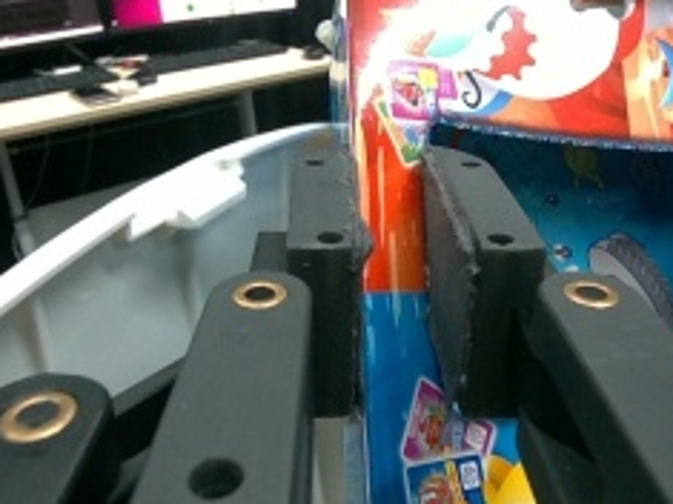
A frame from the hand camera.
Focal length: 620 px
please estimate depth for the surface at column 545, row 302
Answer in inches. The camera is 3.0 inches from the surface at column 545, row 302.
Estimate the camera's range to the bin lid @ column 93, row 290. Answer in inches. The depth is 3.9 inches.
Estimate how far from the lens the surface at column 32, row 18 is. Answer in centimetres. About 168.1 centimetres from the camera.
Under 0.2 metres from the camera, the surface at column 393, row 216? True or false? True
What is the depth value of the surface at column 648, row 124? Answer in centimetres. Looks like 13.5 centimetres.
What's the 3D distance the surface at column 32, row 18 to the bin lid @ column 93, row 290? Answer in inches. About 74.3 inches, straight-line.
